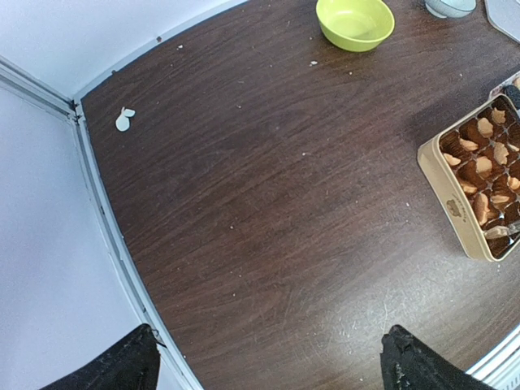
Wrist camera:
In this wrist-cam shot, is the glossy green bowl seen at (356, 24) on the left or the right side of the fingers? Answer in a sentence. Horizontally, the glossy green bowl is offset from the gripper to the right.
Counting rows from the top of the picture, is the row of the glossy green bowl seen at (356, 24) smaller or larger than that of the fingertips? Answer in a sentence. The row number is smaller for the glossy green bowl seen at (356, 24).
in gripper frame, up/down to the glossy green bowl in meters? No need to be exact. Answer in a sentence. The TCP, moving up or down in the tool frame to center on the glossy green bowl, needs to go 0.20 m up.
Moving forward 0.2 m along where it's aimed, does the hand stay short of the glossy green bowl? yes
